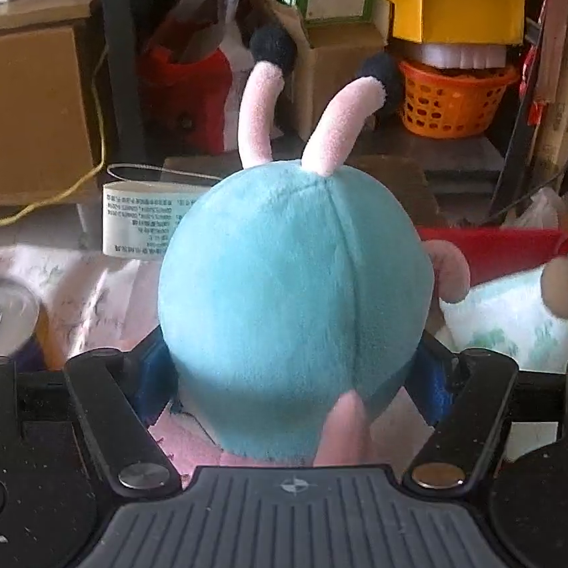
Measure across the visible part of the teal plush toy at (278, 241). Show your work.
Real span ≈ 5.6 cm
Edges: (193, 207), (430, 303)
Apparent span = sqrt((430 - 193)^2 + (303 - 207)^2) = 256 px
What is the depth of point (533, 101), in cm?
63.2
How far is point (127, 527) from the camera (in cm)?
4.9
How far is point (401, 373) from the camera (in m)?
0.105
